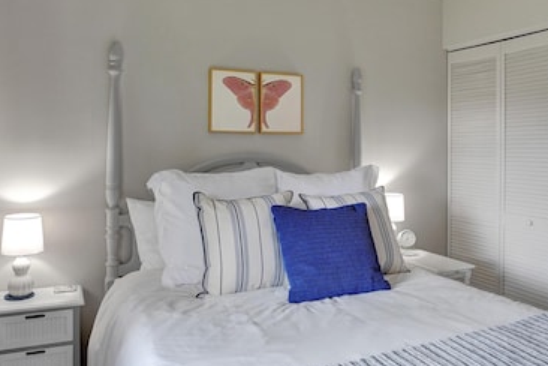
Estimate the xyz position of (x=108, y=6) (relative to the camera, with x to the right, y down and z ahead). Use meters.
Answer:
(-0.89, -0.95, 2.56)

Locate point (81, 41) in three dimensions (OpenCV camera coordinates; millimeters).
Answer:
(-1016, -751, 2524)

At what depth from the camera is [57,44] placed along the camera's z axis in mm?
2480

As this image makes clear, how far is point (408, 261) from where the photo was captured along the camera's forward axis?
3030 millimetres

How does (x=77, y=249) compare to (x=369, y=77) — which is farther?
(x=369, y=77)

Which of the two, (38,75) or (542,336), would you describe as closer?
(542,336)

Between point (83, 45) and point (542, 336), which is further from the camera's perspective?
point (83, 45)

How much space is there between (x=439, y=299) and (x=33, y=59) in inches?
88.7

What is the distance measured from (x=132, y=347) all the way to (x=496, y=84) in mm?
2895

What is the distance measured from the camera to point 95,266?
2620 millimetres

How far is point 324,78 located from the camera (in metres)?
3.17

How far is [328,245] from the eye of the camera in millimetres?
2082

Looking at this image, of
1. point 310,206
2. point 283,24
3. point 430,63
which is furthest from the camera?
point 430,63

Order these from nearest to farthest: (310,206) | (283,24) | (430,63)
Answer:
(310,206) → (283,24) → (430,63)

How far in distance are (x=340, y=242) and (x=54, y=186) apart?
150 cm

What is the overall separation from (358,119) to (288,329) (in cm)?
182

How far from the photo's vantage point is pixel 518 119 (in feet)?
10.4

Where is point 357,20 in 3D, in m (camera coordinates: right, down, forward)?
(0.58, -1.13, 3.26)

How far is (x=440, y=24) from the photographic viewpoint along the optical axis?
11.9 feet

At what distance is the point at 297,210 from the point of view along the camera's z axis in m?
2.15

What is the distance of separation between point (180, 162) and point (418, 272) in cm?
142

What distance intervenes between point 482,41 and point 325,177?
171 cm

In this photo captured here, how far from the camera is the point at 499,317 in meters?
1.89
